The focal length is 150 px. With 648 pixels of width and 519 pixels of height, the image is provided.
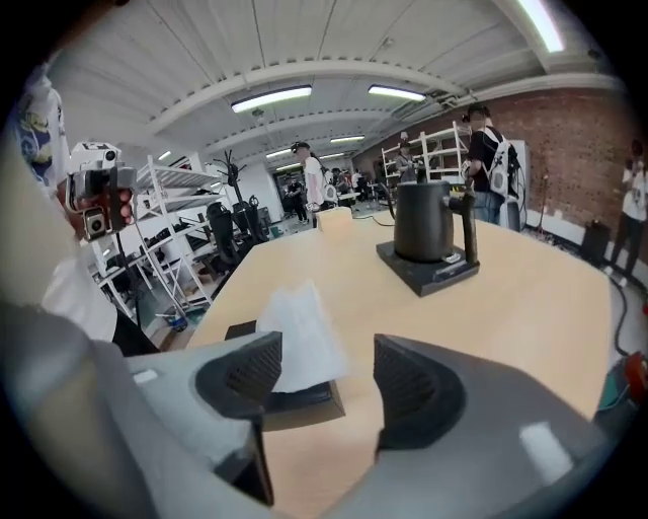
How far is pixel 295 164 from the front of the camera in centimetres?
514.3

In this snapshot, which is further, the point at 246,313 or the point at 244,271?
the point at 244,271

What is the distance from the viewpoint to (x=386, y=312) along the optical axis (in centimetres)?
22.3

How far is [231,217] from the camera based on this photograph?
173.6 centimetres

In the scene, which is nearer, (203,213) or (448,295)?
(448,295)

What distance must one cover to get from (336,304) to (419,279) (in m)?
0.151

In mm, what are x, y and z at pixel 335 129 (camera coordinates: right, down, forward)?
(309, -3981, 3843)

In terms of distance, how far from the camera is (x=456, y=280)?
21.7cm

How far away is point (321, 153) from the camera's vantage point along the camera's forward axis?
5.141 metres

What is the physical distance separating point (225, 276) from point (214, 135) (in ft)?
10.317

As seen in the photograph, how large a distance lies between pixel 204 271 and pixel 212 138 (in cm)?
314.9

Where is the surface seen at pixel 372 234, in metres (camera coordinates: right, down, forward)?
(0.174, -0.091, 0.552)

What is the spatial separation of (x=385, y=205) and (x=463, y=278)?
5.289 meters

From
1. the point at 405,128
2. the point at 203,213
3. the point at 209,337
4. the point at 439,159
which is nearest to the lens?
the point at 209,337

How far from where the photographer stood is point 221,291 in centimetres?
42.1

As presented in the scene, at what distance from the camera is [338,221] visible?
2.436 ft

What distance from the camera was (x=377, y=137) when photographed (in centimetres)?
457.9

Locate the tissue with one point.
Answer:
[301,335]
